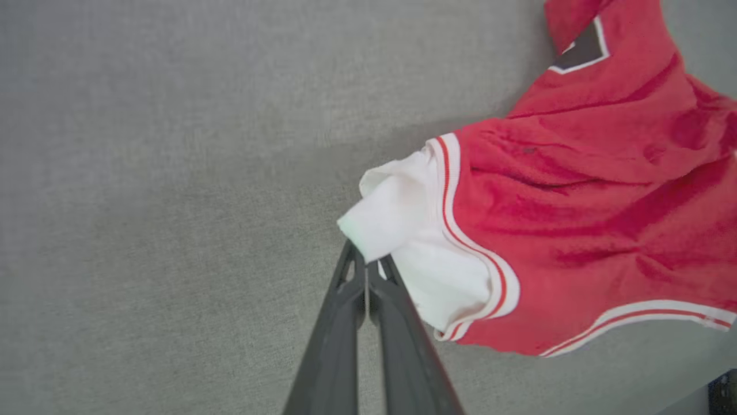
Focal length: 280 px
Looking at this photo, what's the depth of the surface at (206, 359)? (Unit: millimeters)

183 mm

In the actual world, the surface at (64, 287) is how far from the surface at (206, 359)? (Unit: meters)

0.103 m

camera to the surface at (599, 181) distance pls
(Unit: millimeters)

200 mm

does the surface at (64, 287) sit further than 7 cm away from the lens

yes

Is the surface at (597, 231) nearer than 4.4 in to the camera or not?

no

